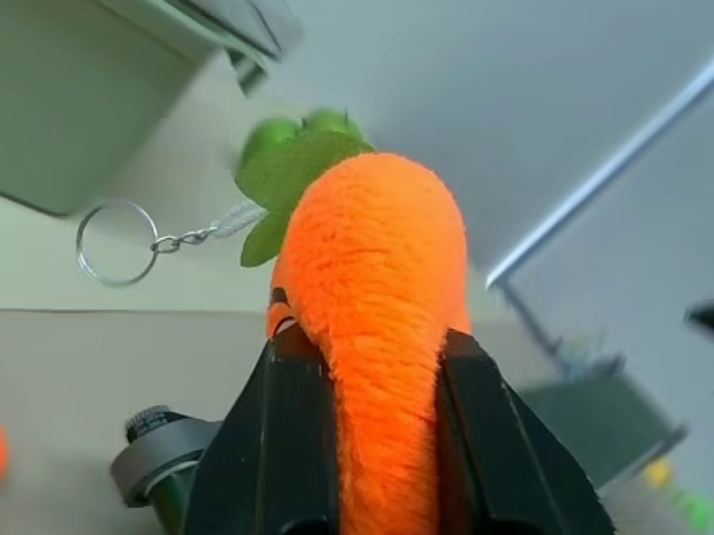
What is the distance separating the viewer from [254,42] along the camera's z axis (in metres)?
0.33

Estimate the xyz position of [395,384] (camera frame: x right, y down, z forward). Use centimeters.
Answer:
(0.4, 1.3, 7.2)

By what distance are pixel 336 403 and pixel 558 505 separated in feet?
0.08

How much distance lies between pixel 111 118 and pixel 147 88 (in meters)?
0.03

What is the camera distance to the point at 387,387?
72mm

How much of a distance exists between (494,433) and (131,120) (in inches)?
12.10

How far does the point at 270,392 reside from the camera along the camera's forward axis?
0.228 ft

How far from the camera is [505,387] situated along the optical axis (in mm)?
73

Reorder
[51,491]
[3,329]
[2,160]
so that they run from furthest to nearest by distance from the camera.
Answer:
[2,160] > [3,329] > [51,491]

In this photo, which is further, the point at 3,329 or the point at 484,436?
the point at 3,329

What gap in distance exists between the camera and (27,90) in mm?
301

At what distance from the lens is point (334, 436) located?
6.5cm

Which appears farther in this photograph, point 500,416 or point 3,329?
point 3,329

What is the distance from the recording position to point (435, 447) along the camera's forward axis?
7.0 centimetres

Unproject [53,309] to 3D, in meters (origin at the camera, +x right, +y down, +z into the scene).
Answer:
(-0.153, 0.021, 0.306)

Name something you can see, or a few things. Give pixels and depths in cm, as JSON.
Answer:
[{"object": "toy", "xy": [374, 297], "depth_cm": 7.9}]

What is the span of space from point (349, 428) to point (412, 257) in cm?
2.4

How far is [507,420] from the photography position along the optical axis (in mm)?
68
